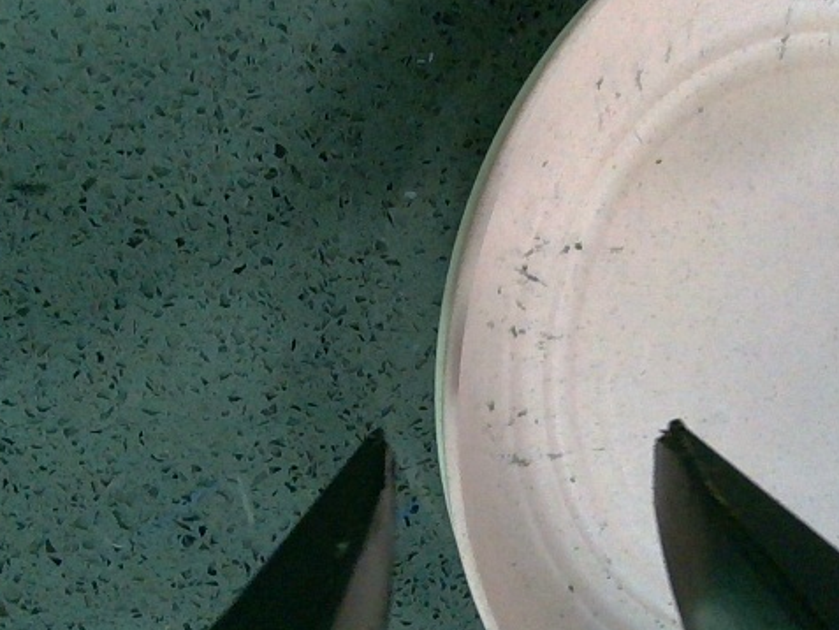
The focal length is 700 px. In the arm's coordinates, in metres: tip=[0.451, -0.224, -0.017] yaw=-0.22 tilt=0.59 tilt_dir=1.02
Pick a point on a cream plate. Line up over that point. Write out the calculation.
Cream plate: pixel (739, 222)
Where the gripper would land: (453, 415)
Error right in the image ≈ 0.077 m
Error up in the image ≈ 0.045 m
Image right, in the arm's axes = (cos(yaw), sin(yaw)) = (cos(-0.22), sin(-0.22)) = (0.976, -0.218)
Image up, in the arm's axes = (-sin(yaw), cos(yaw)) = (0.218, 0.976)
Move = error right × image right + error up × image up = 0.077 × (0.976, -0.218) + 0.045 × (0.218, 0.976) = (0.085, 0.027) m
Goal = tip + move = (0.451, -0.224) + (0.085, 0.027) = (0.536, -0.197) m
Distance to move = √(0.085² + 0.027²) = 0.089 m
Lined up already (within 0.02 m)? 0.089 ≥ 0.02, so no
